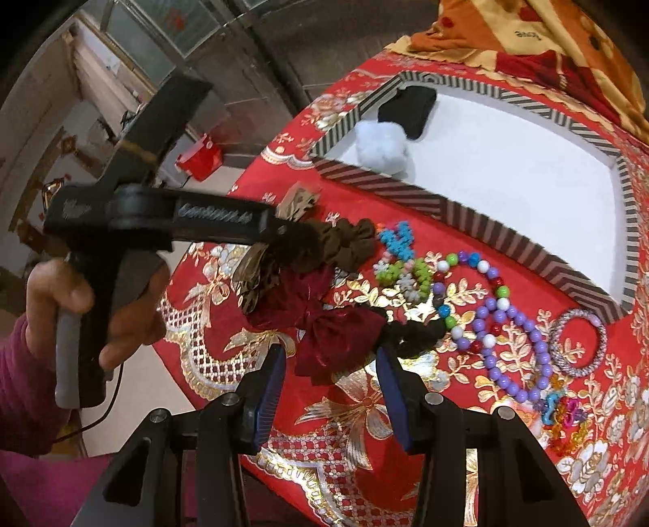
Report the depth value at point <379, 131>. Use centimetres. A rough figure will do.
20 centimetres
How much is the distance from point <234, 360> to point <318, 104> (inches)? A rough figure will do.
15 inches
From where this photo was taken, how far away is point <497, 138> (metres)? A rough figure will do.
0.20 metres
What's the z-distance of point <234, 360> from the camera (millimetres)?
221 millimetres
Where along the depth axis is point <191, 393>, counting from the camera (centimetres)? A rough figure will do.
22 centimetres
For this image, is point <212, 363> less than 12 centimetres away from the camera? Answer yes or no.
no
